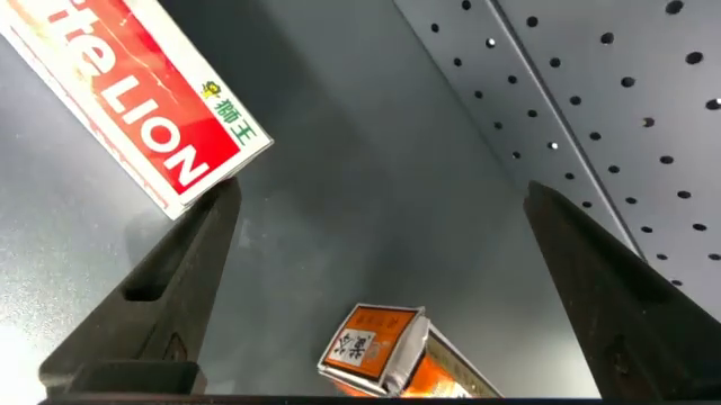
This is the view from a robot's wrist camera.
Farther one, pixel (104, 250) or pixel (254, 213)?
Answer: I'd go with pixel (254, 213).
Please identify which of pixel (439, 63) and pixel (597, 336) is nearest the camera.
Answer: That would be pixel (597, 336).
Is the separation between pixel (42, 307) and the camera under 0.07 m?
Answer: Nope.
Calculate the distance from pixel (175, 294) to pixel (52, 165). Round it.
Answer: 0.09 m or so.
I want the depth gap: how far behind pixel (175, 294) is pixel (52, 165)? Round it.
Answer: Just about 0.05 m.
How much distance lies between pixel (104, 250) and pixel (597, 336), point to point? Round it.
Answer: Looks like 0.15 m.
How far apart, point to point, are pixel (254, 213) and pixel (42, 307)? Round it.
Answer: About 0.08 m.
